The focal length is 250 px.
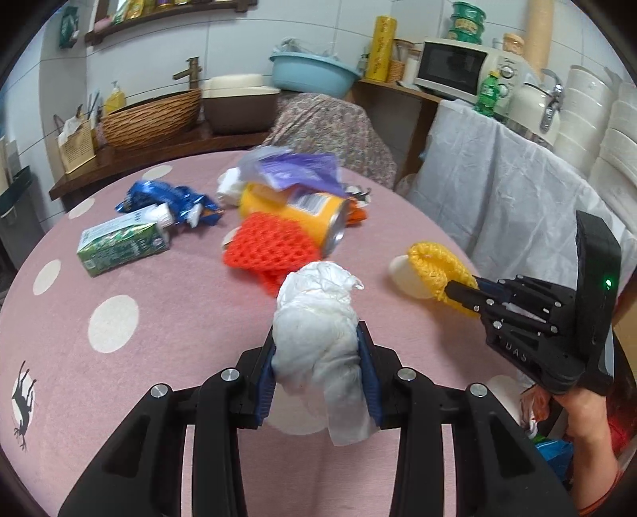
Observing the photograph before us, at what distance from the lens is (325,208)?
0.242 m

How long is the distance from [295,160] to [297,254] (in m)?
0.147

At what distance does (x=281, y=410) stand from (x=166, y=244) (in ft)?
0.736

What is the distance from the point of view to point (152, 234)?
8.98 inches

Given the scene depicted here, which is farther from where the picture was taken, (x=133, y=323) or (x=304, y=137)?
(x=304, y=137)

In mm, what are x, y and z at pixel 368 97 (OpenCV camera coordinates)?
(266, -913, 1069)

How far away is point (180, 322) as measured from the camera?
0.648ft

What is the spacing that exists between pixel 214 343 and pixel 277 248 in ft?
0.324

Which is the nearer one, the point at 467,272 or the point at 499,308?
the point at 499,308

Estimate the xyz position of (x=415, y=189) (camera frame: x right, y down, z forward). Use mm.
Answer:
(315, -254, 729)

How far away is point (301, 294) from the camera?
0.409 feet

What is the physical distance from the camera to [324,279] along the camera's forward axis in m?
0.136

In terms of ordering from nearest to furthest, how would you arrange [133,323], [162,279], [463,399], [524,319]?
[463,399] < [524,319] < [133,323] < [162,279]

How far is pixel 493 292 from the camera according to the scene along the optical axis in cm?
17.8

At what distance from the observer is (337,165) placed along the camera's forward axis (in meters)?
0.336

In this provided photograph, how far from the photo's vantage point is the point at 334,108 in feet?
2.191

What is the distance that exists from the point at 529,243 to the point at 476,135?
0.329 meters
